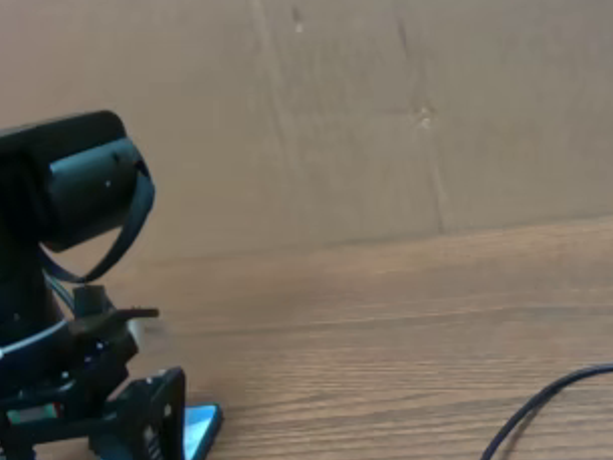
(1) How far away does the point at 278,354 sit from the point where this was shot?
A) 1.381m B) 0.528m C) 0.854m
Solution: B
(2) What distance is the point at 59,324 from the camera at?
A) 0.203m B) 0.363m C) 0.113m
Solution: B
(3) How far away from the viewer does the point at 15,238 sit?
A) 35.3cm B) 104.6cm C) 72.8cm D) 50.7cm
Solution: A
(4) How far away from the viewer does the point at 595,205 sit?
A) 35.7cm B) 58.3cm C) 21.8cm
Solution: B
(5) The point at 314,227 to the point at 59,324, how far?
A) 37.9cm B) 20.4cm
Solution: A
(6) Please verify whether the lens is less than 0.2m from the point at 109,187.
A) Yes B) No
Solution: B
